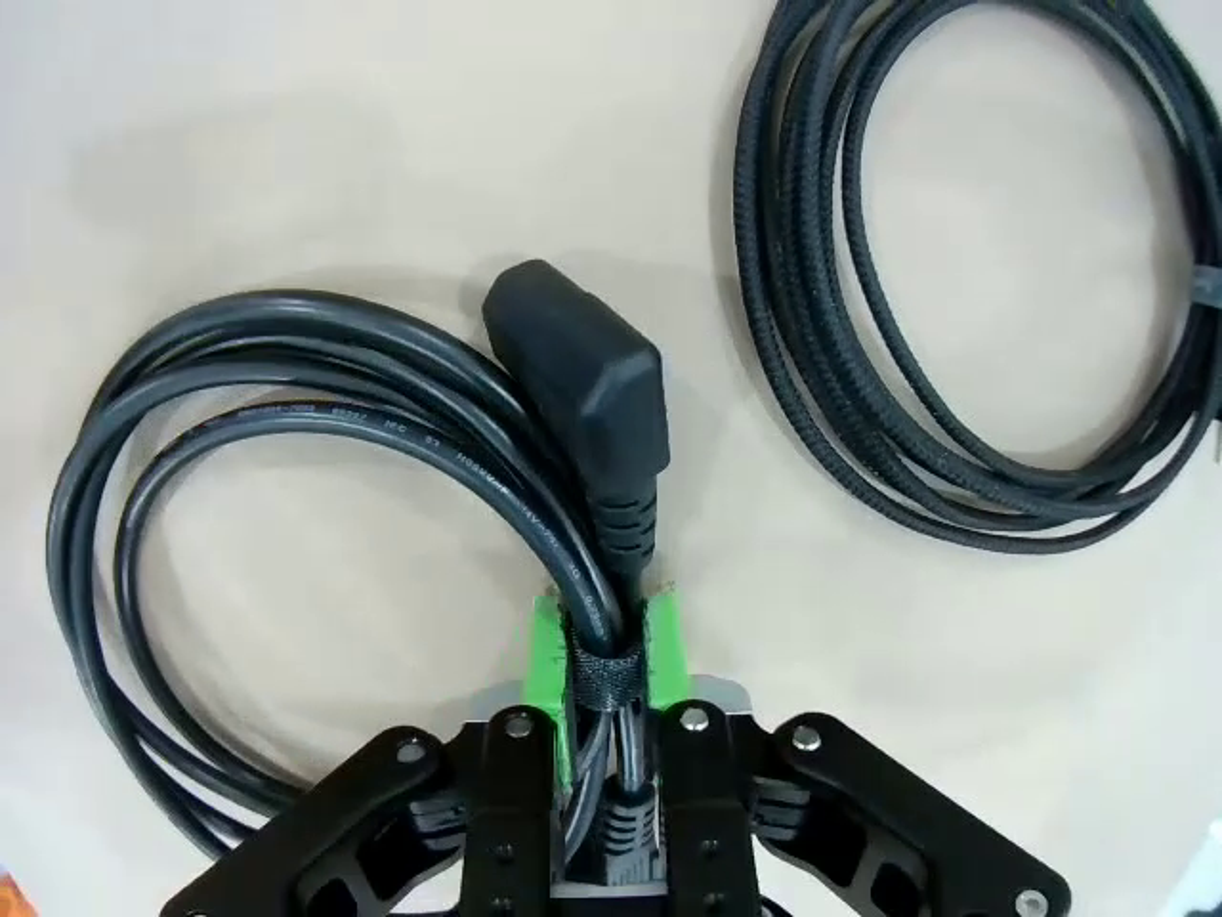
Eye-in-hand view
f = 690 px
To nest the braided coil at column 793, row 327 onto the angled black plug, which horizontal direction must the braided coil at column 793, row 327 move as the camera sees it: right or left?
left
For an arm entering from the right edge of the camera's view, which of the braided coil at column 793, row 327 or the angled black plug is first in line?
the braided coil
